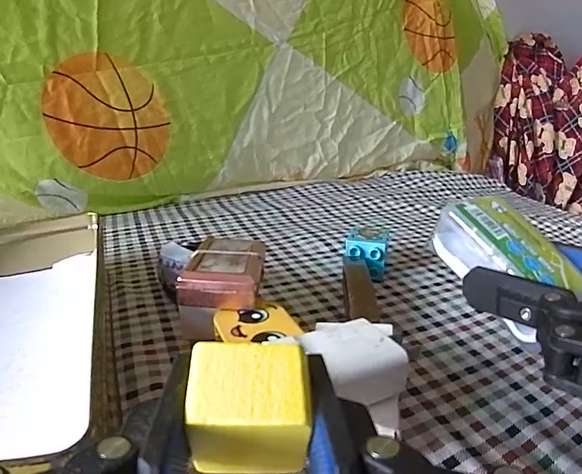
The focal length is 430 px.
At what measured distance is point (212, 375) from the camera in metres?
0.096

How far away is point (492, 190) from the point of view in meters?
0.630

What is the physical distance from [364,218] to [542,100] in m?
0.629

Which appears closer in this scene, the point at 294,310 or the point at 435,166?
the point at 294,310

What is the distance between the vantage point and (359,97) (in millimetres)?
621

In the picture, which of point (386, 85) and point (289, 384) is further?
point (386, 85)

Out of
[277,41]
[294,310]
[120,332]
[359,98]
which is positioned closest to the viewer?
[120,332]

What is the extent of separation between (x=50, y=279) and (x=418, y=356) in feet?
0.948

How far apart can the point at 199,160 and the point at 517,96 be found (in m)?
0.693

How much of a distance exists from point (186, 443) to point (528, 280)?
13.7 cm

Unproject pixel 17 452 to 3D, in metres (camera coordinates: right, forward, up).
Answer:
(-0.115, 0.136, -0.092)

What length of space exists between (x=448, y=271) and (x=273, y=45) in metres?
0.375

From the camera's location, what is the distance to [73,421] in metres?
0.162

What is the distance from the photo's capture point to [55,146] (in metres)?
0.424

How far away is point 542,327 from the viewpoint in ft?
0.414

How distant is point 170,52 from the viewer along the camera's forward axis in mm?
465

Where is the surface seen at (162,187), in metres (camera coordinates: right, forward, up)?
(-0.161, 0.515, 0.063)

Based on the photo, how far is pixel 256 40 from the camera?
0.517m

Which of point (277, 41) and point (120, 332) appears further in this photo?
point (277, 41)

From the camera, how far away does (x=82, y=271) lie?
323 mm

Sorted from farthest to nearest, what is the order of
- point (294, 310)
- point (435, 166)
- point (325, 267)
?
point (435, 166) > point (325, 267) > point (294, 310)

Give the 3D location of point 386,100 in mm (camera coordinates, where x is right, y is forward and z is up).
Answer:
(156, 648, 218)

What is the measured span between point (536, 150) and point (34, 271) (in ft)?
3.002
